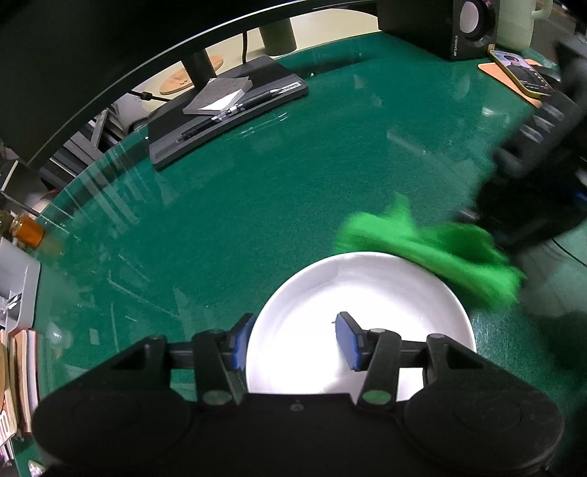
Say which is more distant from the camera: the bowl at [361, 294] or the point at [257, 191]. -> The point at [257, 191].
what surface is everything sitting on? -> A smooth, slightly glossy green tabletop.
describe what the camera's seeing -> A black gripper is at a round white dish on a green desk, with a blurry second arm and something bright green beside it, and a monitor stand with a pen on its base further back.
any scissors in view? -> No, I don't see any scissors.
